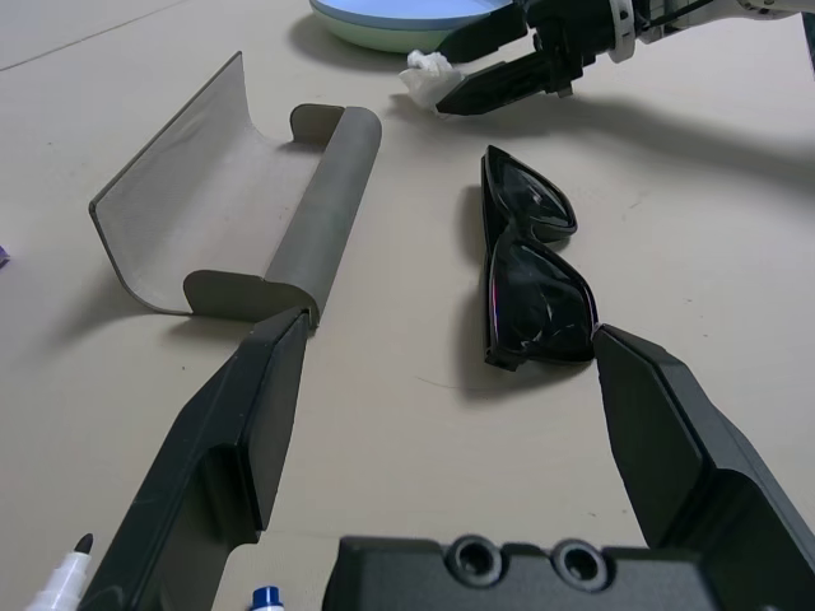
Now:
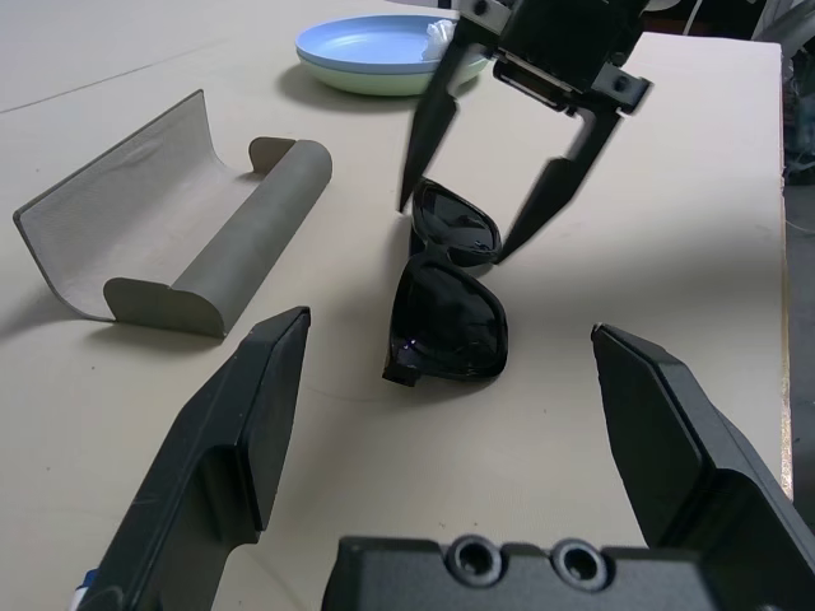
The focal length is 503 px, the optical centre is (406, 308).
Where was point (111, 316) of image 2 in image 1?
[188, 309]
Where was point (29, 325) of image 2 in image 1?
[98, 322]
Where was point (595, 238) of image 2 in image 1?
[663, 206]
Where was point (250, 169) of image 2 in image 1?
[290, 139]
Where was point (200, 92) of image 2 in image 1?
[239, 54]
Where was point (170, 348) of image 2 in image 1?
hidden
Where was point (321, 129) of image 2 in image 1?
[347, 90]
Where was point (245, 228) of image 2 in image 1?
[320, 208]
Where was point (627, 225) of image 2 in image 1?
[692, 191]
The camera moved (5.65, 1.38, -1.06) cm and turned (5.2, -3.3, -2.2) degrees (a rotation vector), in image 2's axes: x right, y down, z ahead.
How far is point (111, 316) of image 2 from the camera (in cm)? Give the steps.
Match in image 1: (188, 309)
Lens distortion: small
With the camera's turn undone = (188, 309) rotated by (-5.2, 3.3, 2.2) degrees = (220, 347)
Shift in x = 220 - 111 = 109 px
Pixels from centre = 220 - 406 = -186 px
Depth = (focal length · move right - pixels from centre · move ahead) / shift = (503 · 5.65 - (-186) · (-1.06)) / 109 = (2841.95 - 197.16) / 109 = 2644.79 / 109 = 24.3 cm
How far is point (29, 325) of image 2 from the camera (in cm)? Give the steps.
Match in image 1: (98, 322)
Lens distortion: small
With the camera's turn undone = (98, 322) rotated by (-5.2, 3.3, 2.2) degrees = (134, 356)
Shift in x = 134 - 29 = 105 px
Pixels from centre = 134 - 406 = -272 px
Depth = (focal length · move right - pixels from centre · move ahead) / shift = (503 · 5.65 - (-272) · (-1.06)) / 105 = (2841.95 - 288.32) / 105 = 2553.63 / 105 = 24.3 cm
